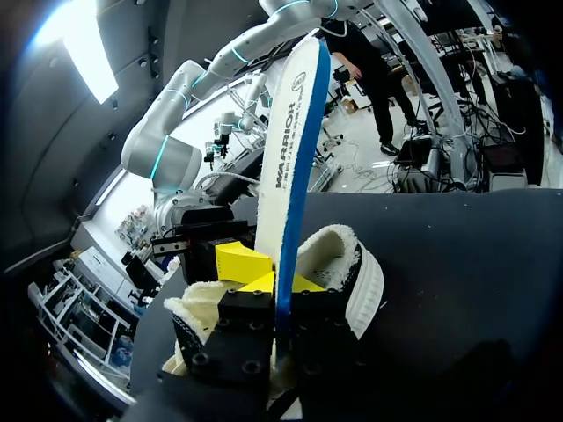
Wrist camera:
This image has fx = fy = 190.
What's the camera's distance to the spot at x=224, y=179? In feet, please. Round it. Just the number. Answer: 4
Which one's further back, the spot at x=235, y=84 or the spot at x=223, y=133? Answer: spot at x=235, y=84
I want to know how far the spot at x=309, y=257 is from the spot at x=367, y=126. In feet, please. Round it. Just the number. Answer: 10
